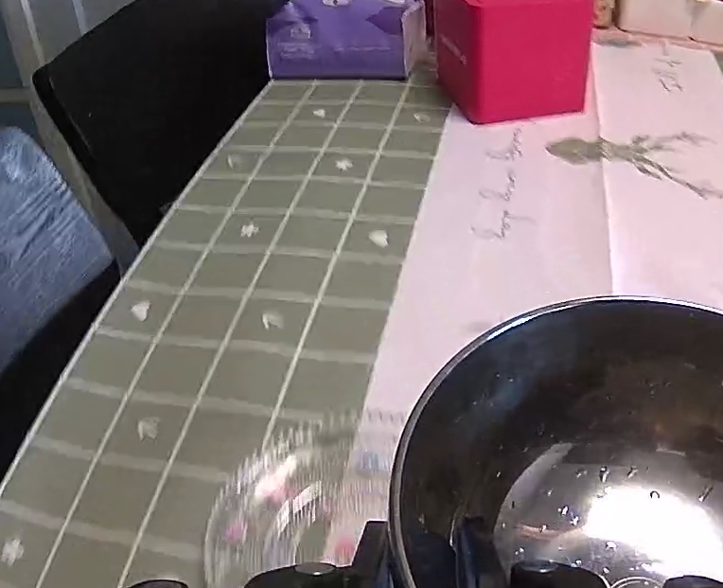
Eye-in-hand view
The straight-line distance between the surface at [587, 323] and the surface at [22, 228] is 41 cm.
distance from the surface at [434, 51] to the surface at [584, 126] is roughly 22 cm
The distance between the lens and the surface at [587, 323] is 19 cm.
